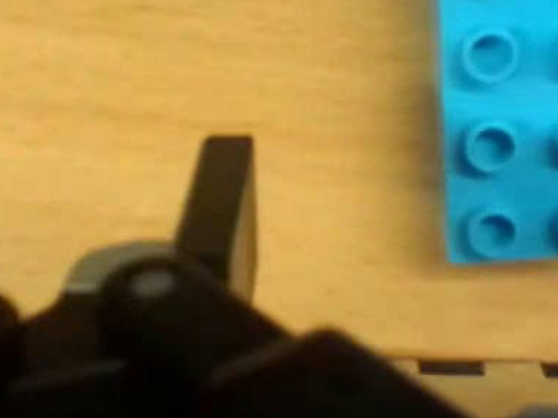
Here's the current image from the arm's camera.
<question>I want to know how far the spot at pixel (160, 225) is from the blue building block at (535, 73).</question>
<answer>About 90 mm</answer>
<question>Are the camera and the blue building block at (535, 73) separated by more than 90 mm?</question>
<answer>Yes</answer>
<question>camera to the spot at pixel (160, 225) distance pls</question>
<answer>About 242 mm</answer>
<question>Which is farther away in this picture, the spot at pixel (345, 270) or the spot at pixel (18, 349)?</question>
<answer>The spot at pixel (345, 270)</answer>
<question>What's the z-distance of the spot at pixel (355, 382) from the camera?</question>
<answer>About 92 mm</answer>
